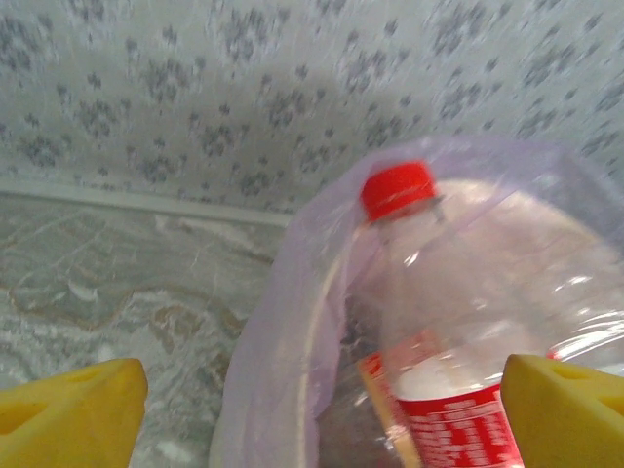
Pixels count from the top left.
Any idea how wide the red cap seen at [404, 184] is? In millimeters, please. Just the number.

16

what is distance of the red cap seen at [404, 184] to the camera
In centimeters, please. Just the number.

14.9

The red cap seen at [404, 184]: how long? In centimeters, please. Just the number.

3.0

